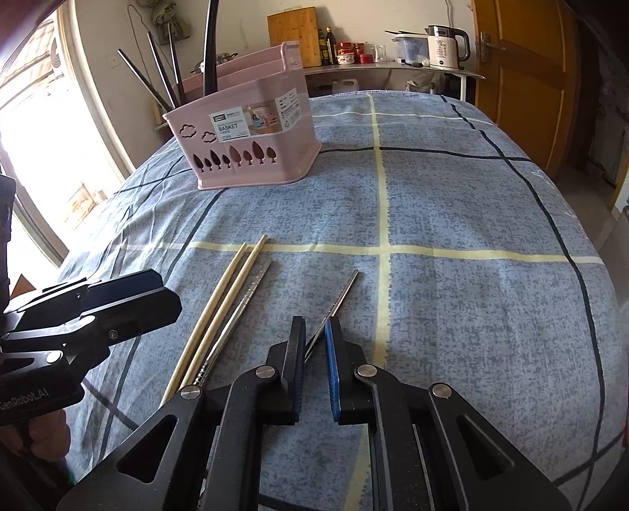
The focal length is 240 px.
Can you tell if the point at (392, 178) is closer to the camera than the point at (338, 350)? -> No.
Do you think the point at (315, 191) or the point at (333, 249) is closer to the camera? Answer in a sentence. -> Comparing the point at (315, 191) and the point at (333, 249), the smaller distance from the camera belongs to the point at (333, 249).
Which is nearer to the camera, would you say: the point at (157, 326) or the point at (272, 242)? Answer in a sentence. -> Weighing the point at (157, 326) against the point at (272, 242) for camera distance, the nearer is the point at (157, 326).
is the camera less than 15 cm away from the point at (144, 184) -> No.
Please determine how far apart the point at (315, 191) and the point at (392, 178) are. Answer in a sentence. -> The straight-line distance between the point at (315, 191) and the point at (392, 178) is 7.0 cm.
